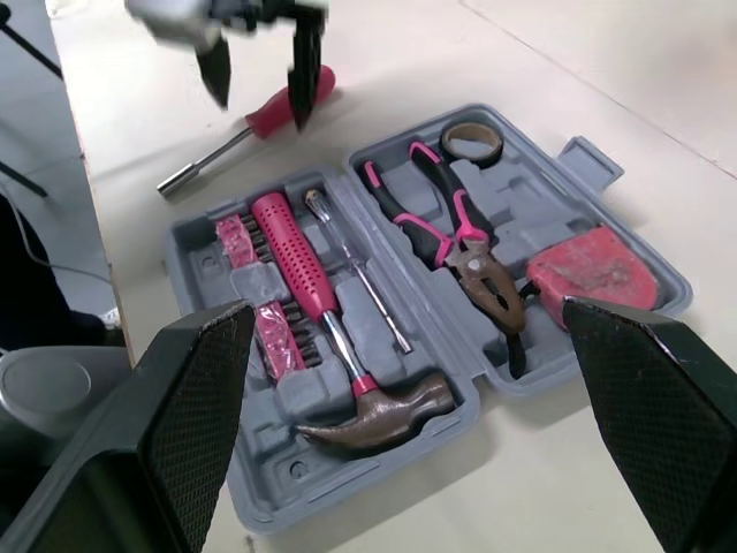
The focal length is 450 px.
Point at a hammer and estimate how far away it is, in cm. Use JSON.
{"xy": [387, 419], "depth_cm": 21.4}
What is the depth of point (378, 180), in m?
0.302
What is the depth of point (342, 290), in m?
0.259
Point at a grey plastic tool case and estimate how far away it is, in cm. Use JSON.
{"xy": [541, 201], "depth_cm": 28.6}
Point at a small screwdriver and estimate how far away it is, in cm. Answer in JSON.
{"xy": [272, 115], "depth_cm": 35.9}
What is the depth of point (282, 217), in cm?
29.3
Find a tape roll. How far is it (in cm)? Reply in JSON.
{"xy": [472, 141], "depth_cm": 32.4}
